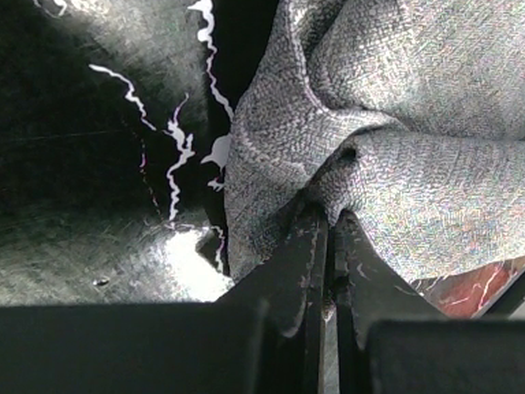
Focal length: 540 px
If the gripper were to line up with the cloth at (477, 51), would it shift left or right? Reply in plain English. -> Aligning the TCP with the cloth at (477, 51) requires a shift to the right.
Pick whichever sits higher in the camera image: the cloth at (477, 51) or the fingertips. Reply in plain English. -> The cloth at (477, 51) is higher in the camera image.
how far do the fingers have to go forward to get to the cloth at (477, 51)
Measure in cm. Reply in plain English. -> Along the tool axis, the cloth at (477, 51) sits beyond the tool tip by 5.6 centimeters.
